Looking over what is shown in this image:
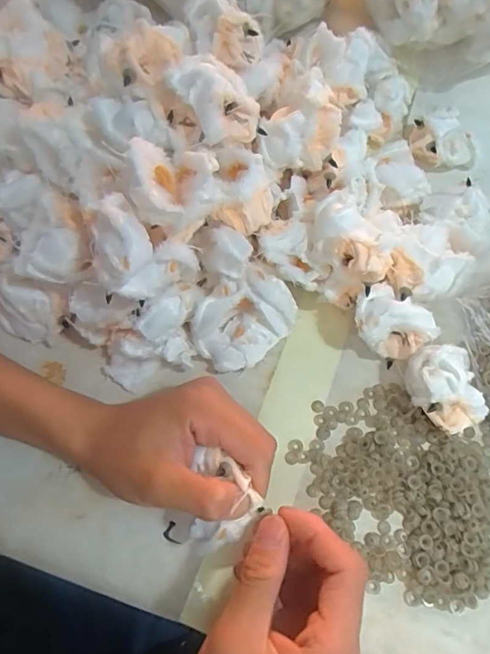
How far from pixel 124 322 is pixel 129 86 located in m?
0.15

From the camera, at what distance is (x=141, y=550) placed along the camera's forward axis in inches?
11.60

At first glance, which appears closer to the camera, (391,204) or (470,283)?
(470,283)

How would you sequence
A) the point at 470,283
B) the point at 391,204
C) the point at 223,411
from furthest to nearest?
the point at 391,204 > the point at 470,283 > the point at 223,411

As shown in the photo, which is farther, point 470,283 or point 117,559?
point 470,283

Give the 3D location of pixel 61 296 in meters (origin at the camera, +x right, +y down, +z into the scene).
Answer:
(-0.136, -0.023, 0.331)

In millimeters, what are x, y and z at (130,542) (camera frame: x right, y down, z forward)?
(-75, 141, 296)

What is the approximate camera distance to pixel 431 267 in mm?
320

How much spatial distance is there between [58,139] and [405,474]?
0.33m

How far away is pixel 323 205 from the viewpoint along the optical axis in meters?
0.32

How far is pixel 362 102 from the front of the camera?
344 mm

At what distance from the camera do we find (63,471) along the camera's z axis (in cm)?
31.5

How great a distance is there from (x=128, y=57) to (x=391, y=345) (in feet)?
0.86

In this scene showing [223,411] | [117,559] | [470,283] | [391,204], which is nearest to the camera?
[223,411]

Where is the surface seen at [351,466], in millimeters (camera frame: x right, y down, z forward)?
(74, 96, 311)

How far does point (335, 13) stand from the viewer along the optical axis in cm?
48.7

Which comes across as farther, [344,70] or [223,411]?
[344,70]

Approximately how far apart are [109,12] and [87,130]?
20.5cm

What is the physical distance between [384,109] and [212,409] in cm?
32.1

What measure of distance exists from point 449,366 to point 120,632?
378 mm

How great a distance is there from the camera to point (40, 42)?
1.021 ft

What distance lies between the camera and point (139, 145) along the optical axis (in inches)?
9.77

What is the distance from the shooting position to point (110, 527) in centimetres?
29.9
